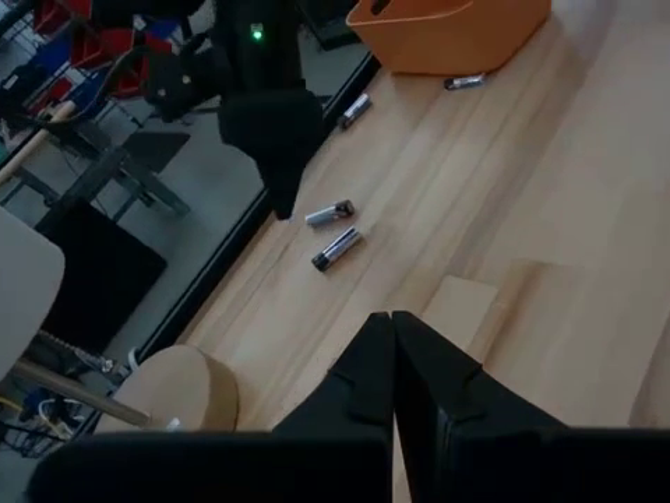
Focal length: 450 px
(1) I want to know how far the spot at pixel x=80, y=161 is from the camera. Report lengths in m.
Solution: 2.426 meters
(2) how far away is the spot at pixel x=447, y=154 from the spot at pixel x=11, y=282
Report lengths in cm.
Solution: 33.7 centimeters
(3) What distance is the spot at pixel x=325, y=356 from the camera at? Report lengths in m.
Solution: 0.343 meters
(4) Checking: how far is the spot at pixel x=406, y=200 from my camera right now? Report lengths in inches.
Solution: 15.7 inches
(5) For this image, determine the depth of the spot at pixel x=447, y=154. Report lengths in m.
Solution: 0.407 meters
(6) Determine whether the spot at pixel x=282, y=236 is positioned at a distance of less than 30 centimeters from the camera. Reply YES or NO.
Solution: NO
